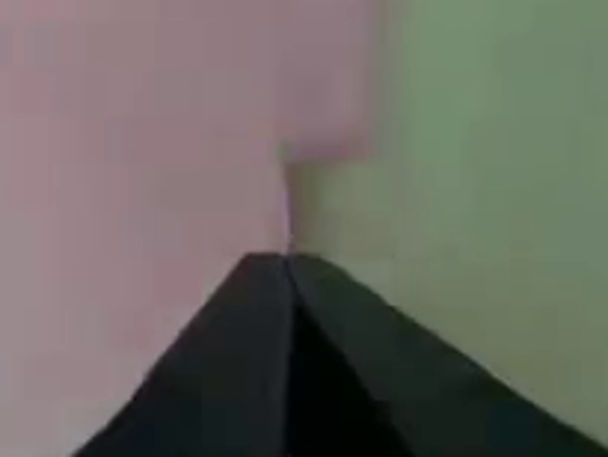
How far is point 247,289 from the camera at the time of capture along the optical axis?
0.094m

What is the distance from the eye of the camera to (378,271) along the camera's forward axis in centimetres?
19.2

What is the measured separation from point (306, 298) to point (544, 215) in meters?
0.109

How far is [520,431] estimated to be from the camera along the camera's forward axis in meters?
0.070

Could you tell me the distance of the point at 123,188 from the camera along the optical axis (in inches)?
7.74

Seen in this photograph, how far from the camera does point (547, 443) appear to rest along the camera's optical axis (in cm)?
6.8

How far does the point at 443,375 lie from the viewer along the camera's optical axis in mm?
78

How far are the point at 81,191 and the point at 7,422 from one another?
1.91 inches

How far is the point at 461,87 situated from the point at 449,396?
13.0 centimetres

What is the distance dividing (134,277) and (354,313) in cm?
11.2

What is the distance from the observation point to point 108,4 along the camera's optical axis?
20.2 centimetres

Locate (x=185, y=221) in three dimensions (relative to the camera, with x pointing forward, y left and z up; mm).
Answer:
(195, 25, 2)

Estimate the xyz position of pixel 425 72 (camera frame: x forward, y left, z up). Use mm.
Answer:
(197, -24, 32)

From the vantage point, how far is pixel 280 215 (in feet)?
0.639

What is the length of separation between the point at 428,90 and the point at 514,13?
0.078 ft

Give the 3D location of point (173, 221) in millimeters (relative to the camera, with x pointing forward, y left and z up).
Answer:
(195, 27, 2)

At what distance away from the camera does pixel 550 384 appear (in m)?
0.188
